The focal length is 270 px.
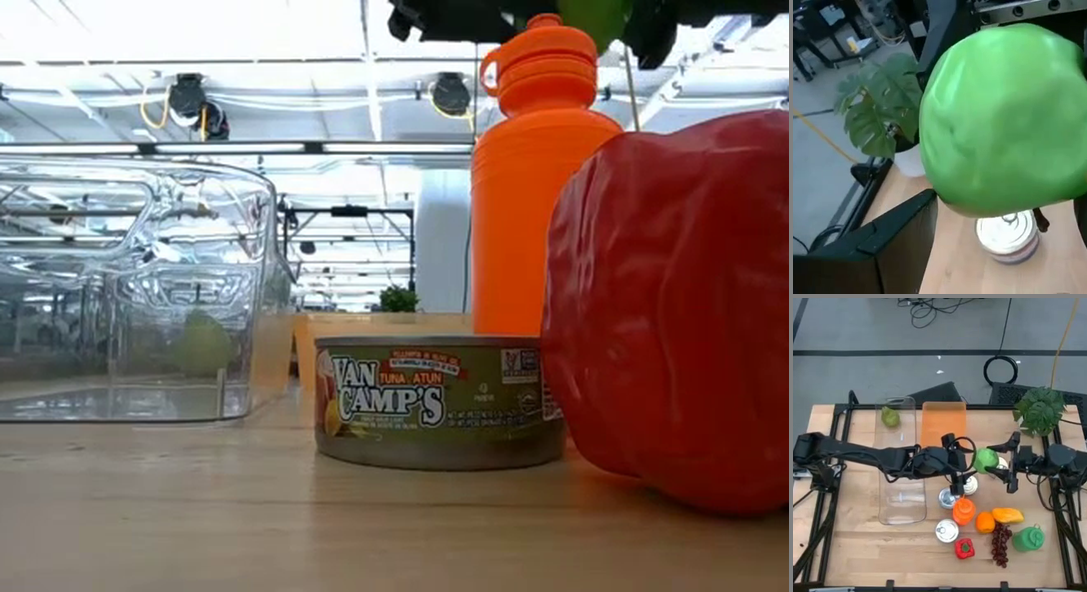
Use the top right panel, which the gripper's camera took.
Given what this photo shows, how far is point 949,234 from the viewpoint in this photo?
410mm

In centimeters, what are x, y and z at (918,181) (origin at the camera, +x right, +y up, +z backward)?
(-4.0, -6.7, -52.3)

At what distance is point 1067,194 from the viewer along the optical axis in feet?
0.260

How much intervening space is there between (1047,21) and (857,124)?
31.4 cm

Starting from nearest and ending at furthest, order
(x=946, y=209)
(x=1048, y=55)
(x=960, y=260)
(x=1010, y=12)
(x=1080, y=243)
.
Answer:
(x=1048, y=55) → (x=1010, y=12) → (x=1080, y=243) → (x=960, y=260) → (x=946, y=209)

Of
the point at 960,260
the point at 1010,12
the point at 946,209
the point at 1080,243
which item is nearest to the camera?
the point at 1010,12

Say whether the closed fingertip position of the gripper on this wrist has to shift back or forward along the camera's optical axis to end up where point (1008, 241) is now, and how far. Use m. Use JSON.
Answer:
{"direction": "forward", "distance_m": 0.208}

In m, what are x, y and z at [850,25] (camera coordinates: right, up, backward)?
(-1.374, 1.899, -4.394)

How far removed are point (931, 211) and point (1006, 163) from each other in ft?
0.118

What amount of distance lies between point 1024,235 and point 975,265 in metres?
0.088

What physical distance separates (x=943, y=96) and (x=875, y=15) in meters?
4.594

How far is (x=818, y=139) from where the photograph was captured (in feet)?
9.334

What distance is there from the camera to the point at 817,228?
1.880 meters

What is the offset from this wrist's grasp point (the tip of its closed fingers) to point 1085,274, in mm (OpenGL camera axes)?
(143, -131, -180)

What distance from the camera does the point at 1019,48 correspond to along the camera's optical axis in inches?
3.00

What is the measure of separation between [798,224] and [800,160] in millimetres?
851

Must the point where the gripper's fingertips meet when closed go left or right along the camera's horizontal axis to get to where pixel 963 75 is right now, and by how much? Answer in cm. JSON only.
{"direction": "left", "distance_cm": 1.9}

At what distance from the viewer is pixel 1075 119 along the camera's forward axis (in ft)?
0.241

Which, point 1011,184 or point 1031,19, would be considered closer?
point 1011,184

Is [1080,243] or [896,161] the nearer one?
[1080,243]

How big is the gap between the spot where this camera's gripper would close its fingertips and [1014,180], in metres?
0.031

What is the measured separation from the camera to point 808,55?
4.627 m

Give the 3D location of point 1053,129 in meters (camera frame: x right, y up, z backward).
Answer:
(0.033, 0.005, -0.074)

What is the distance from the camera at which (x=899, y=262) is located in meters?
0.072

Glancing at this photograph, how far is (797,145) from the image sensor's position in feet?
9.635
